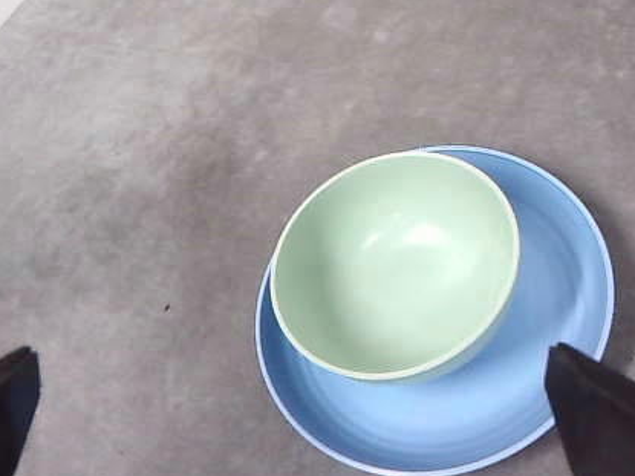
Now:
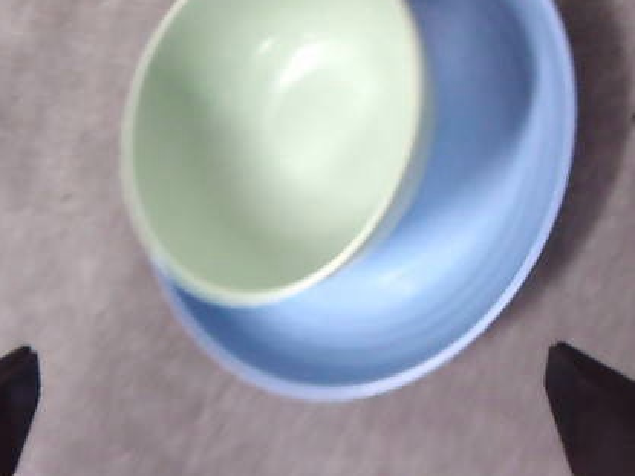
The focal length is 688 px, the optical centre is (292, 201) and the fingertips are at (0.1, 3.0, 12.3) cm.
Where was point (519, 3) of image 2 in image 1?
[573, 231]
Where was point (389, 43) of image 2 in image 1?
[487, 239]
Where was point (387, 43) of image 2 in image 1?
[485, 239]
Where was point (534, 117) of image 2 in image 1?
[578, 305]
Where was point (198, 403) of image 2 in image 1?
out of view
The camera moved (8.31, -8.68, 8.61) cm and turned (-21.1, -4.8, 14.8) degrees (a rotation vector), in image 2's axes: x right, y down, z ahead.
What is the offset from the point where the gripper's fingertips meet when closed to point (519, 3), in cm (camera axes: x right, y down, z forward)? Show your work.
In image 1: (573, 231)
Lens distortion: small
Without the rotation = (573, 231) rotated by (21.1, 4.8, -14.8) degrees = (631, -125)
Disparity in y = -125 - 3 = -128 px
Pixels from centre = -125 - 201 = -326 px
Depth = (focal length * move down - pixels from centre * move ahead) / disparity = (688 * (-8.68) - (-326) * 8.61) / (-128) = (-5971.84 - (-2806.86)) / (-128) = -3164.98 / (-128) = 24.7 cm
Right of the camera = (x - centre x) * depth / focal length = (519 - 292) * 24.7 / 688 = 8.1 cm
Down from the camera = (y - centre y) * depth / focal length = (3 - 201) * 24.7 / 688 = -7.1 cm
From the fingertips = (right, down, depth) - fingertips = (8.1, -7.1, 24.7) - (0.1, 3.0, 12.3) = (8.0, -10.1, 12.4) cm
Would closing now pinch that exact spot? no
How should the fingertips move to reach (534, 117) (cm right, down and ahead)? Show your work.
In image 1: (578, 305)
Lens distortion: small
Without the rotation = (578, 305) rotated by (21.1, 4.8, -14.8) degrees = (644, -41)
Disparity in y = -41 - 117 = -158 px
Pixels from centre = -41 - 201 = -242 px
Depth = (focal length * move down - pixels from centre * move ahead) / disparity = (688 * (-8.68) - (-242) * 8.61) / (-158) = (-5971.84 - (-2083.62)) / (-158) = -3888.22 / (-158) = 24.6 cm
Right of the camera = (x - centre x) * depth / focal length = (534 - 292) * 24.6 / 688 = 8.7 cm
Down from the camera = (y - centre y) * depth / focal length = (117 - 201) * 24.6 / 688 = -3.0 cm
From the fingertips = (right, down, depth) - fingertips = (8.7, -3.0, 24.6) - (0.1, 3.0, 12.3) = (8.6, -6.0, 12.3) cm
Would closing now pinch that exact spot? no
